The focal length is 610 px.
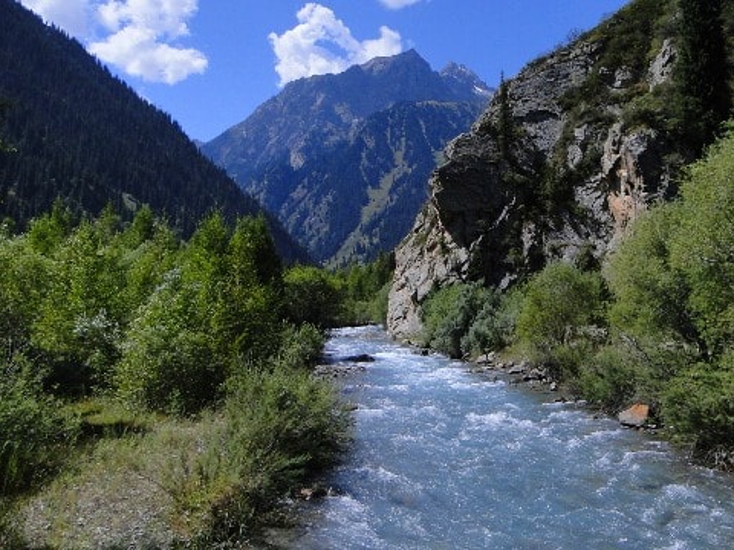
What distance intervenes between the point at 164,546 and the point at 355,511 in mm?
6021

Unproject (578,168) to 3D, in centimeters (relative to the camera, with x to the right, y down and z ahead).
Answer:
(2361, -1184, 6662)

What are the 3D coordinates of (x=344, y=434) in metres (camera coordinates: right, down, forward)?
(-0.83, 6.19, 23.79)

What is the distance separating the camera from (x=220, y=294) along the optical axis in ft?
104

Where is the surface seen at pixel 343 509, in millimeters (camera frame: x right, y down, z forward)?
(-658, 6701, 17544)

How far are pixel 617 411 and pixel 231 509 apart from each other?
20.6 meters

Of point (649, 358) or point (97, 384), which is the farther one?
point (97, 384)

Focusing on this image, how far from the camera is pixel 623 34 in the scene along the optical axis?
7442 cm

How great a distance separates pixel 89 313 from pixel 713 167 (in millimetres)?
31594

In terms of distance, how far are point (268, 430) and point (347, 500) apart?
322 cm

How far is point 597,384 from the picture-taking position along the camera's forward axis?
30.1 m

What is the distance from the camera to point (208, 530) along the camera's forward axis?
560 inches

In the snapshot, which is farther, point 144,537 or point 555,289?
point 555,289

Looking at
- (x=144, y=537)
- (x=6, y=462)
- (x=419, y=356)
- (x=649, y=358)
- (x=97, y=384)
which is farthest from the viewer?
(x=419, y=356)

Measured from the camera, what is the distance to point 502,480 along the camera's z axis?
801 inches

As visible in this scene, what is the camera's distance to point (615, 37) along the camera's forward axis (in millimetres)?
74729

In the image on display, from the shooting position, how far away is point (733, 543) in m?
14.3

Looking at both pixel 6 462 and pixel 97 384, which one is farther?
pixel 97 384

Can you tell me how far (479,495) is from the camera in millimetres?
18861

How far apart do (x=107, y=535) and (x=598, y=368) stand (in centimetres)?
2478

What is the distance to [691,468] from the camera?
66.5 ft

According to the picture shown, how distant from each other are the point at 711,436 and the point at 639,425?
200 inches

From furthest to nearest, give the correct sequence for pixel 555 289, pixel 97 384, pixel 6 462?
pixel 555 289, pixel 97 384, pixel 6 462
